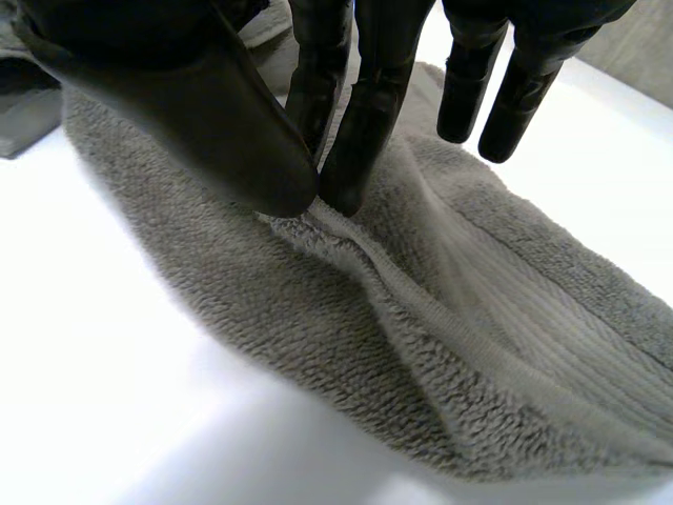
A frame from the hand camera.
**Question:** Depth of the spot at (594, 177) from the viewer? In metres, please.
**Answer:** Somewhere near 0.434 metres.

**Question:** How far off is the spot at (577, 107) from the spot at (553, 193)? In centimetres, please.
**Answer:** My estimate is 18.8 centimetres.

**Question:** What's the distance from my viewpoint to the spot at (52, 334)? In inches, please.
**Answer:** About 9.0 inches from the camera.

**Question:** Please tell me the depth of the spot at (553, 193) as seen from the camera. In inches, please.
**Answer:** The camera is 16.2 inches from the spot at (553, 193).

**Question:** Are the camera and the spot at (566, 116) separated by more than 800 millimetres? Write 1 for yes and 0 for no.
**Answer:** 0

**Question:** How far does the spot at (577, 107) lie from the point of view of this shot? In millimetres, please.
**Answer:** Approximately 521 millimetres.

